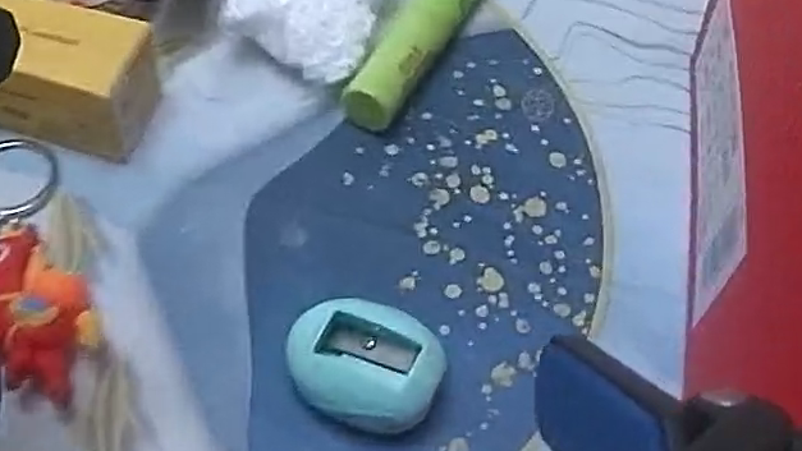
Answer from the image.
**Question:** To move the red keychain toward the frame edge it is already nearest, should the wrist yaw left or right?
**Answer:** Right.

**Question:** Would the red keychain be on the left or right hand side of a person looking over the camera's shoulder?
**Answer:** Left.

